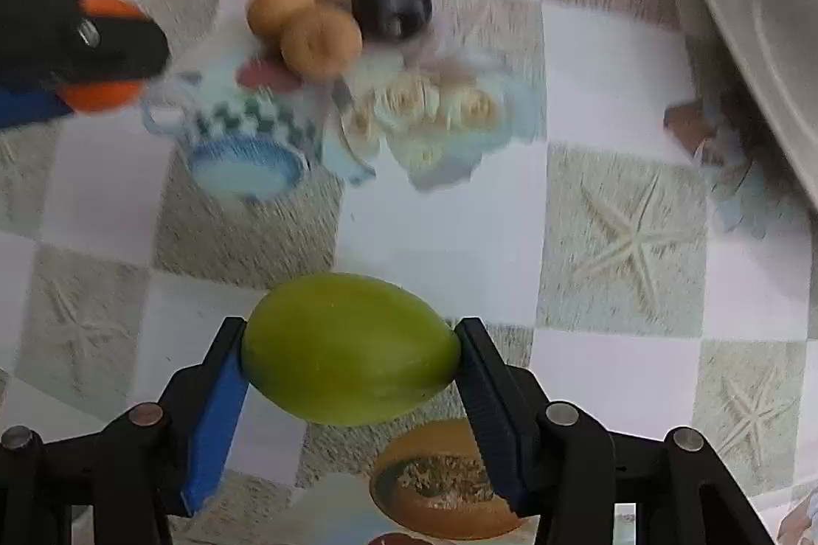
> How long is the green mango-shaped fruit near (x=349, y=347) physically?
5.2 centimetres
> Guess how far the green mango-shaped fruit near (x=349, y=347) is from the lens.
9.5 centimetres
